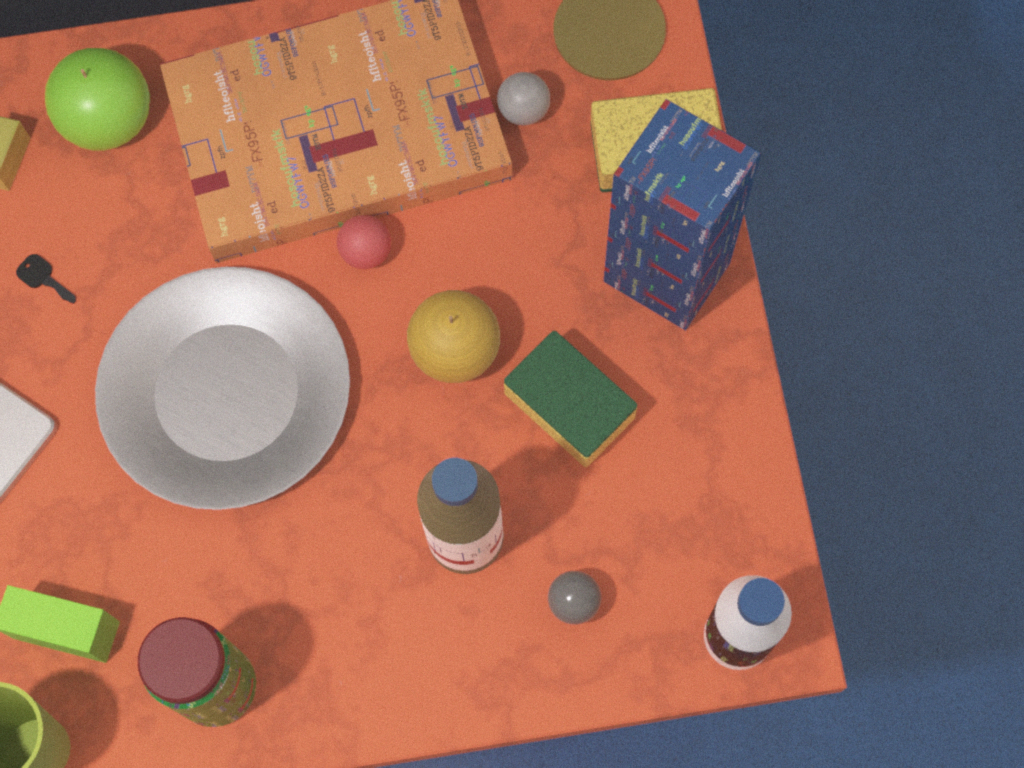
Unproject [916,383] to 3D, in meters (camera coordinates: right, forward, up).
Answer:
(0.525, 2.187, 0.001)

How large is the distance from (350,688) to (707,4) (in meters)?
1.408

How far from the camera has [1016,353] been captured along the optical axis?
7.207 ft

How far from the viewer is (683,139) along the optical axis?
1151 mm

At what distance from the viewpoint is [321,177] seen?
133.4 cm

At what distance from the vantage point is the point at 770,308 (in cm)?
222.2

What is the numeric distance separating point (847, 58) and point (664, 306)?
1.154 m

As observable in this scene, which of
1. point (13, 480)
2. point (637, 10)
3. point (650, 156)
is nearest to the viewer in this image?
point (650, 156)

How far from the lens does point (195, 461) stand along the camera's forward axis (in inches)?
50.82

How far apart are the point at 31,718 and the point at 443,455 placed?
359 millimetres

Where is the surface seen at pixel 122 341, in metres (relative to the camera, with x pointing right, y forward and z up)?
(-0.303, 1.309, 0.033)

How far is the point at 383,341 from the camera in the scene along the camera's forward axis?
1.324 metres

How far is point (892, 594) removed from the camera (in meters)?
2.103

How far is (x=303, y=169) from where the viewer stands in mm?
1336

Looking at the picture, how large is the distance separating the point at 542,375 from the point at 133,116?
0.387 m

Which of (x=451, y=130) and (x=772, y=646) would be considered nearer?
(x=772, y=646)
